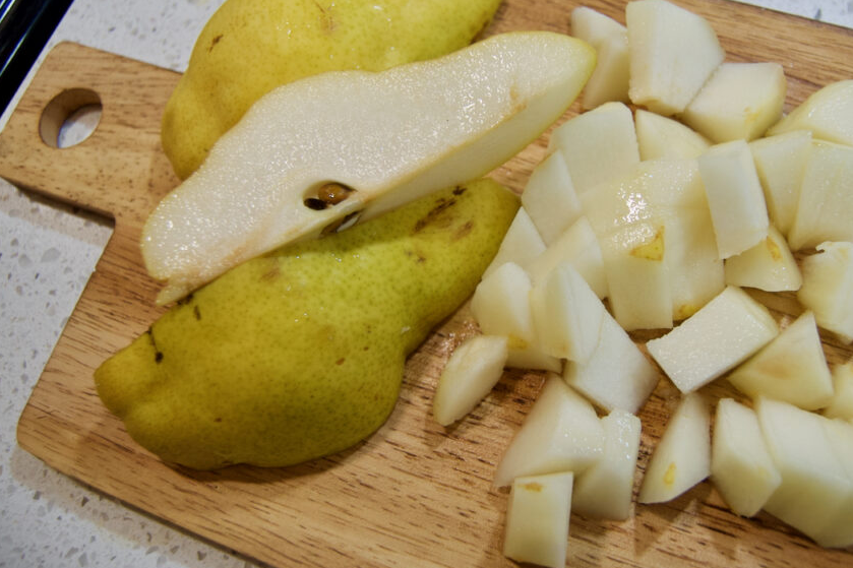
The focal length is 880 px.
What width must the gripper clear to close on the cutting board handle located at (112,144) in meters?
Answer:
It measures about 0.041 m.
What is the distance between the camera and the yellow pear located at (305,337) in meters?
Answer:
Approximately 0.177 m.
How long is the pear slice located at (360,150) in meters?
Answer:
0.102 m end to end.
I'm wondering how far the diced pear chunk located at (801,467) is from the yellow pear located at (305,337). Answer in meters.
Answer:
Approximately 0.100 m.
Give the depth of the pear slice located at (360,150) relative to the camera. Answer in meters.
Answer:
Maybe 0.184 m.
